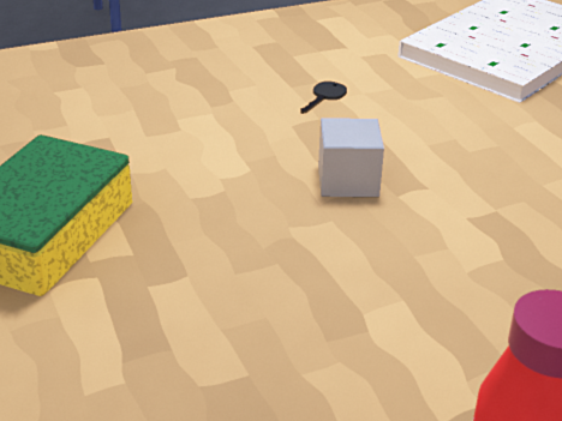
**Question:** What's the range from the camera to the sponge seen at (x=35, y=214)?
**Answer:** 52.5 cm

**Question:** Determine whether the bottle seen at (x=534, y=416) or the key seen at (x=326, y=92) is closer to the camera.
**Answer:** the bottle

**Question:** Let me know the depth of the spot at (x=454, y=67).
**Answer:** 76.2 cm

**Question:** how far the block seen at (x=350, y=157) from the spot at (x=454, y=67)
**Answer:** 21.2 cm

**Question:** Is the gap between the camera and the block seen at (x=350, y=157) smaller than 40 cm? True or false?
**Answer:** false

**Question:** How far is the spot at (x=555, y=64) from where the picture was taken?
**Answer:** 75.4 cm

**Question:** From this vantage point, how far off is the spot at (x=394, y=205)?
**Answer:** 60.7 cm

